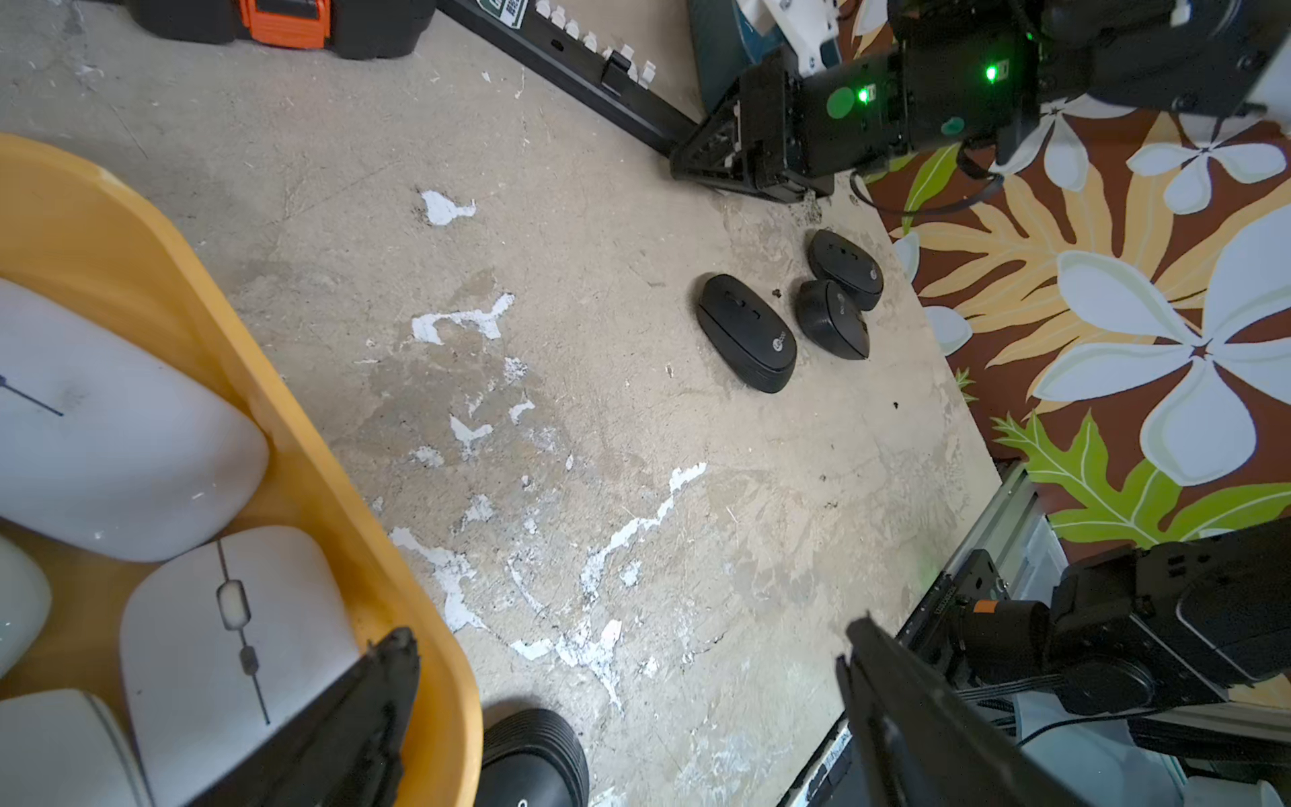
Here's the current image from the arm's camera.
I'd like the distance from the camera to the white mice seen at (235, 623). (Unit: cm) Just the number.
15.0
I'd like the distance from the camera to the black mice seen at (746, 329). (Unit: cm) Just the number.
33.7
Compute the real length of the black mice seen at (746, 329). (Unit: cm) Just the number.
9.2
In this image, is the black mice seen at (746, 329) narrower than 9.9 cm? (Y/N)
Y
